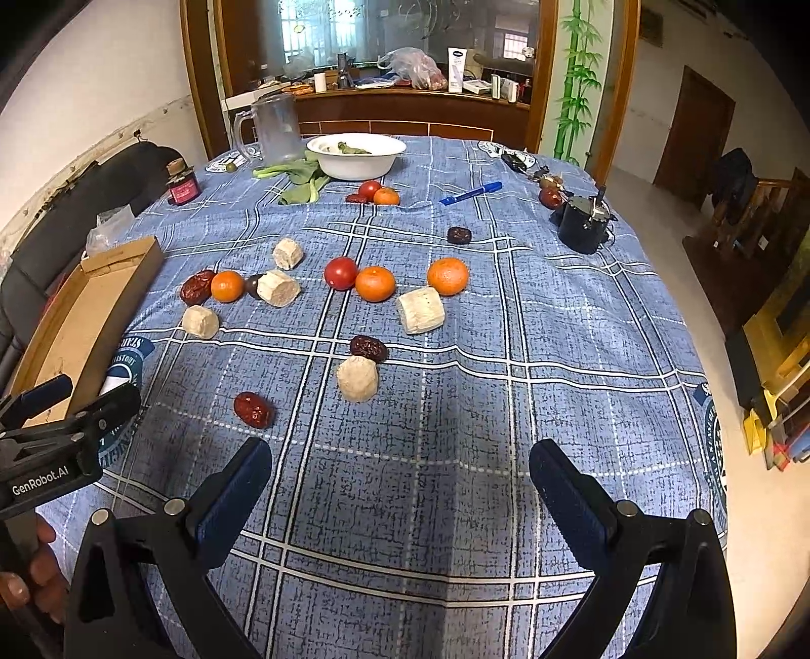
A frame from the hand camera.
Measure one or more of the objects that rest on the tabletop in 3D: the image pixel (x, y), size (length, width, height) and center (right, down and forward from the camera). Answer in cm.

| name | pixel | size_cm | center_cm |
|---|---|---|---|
| red date | [254, 410] | [2.9, 2.0, 1.5] | [-10.3, 5.5, 19.0] |

